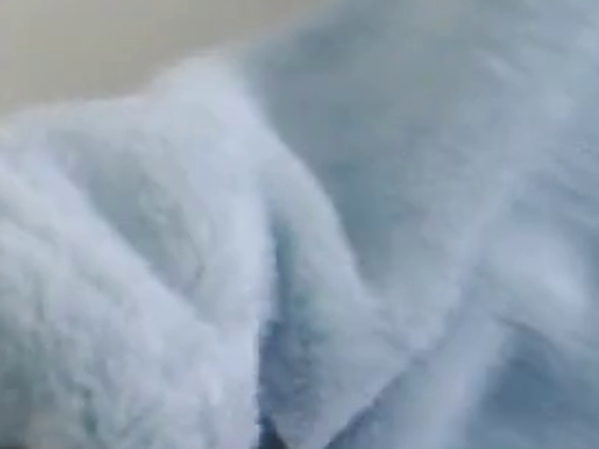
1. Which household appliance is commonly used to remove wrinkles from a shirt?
A clothes iron
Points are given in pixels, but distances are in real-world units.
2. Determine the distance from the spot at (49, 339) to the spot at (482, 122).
2.9 inches
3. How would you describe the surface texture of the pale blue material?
The surface has a fuzzy, fleecy texture with soft folds.
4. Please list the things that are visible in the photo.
A pale blue, folded piece of cloth and a plain beige background area are visible.
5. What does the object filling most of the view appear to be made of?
It appears to be made of a soft, plush fabric.
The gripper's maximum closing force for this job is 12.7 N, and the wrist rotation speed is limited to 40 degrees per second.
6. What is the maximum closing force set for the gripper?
The maximum closing force is set to 12.7 N.
